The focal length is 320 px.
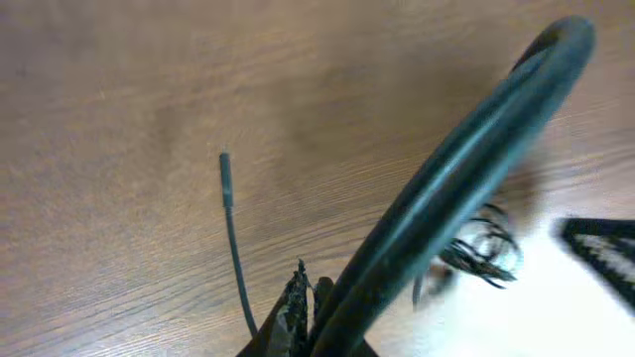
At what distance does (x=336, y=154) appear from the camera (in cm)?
28.0

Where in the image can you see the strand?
(466, 170)

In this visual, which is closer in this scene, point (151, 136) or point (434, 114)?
point (151, 136)

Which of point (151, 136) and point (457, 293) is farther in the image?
point (457, 293)

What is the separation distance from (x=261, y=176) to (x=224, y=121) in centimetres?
5.4

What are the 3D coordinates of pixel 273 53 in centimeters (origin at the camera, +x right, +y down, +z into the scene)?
(-3.8, -10.5, 26.8)

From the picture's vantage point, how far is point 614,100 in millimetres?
317

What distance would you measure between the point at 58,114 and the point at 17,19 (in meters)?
0.075

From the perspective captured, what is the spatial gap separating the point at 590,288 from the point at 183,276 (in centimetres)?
39.6

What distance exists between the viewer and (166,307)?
0.876ft

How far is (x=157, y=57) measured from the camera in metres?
0.256

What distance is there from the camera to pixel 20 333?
0.252 meters

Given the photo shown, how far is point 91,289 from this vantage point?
25.8 centimetres

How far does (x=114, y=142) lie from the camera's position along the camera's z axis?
0.835ft

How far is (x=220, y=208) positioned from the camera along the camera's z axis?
269 millimetres

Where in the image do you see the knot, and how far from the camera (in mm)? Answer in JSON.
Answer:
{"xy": [483, 247], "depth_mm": 305}

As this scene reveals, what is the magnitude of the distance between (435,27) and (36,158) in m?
0.347

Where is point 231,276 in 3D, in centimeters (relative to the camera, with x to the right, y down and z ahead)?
(-7.4, 8.2, 27.3)
